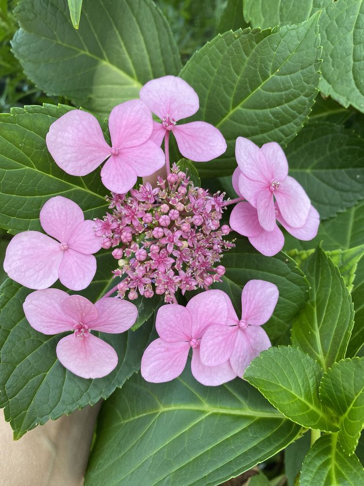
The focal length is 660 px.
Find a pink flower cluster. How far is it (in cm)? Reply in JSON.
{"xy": [165, 237], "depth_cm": 22.4}
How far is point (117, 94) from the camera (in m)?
0.296
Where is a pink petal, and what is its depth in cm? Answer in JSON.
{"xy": [77, 143], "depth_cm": 22.6}
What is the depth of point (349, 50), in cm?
27.1
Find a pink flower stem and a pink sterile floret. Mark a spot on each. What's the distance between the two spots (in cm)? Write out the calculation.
Pink flower stem: pixel (167, 151), depth ≈ 23.8 cm
Pink sterile floret: pixel (93, 149), depth ≈ 23.0 cm
Offset in the image plane ≈ 2.5 cm
Depth offset = 23.8 − 23.0 = 0.8 cm
Straight-line distance = √(offset in the image plane² + depth offset²) = √(2.5² + 0.8²) = 2.6 cm
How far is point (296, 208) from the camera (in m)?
0.243
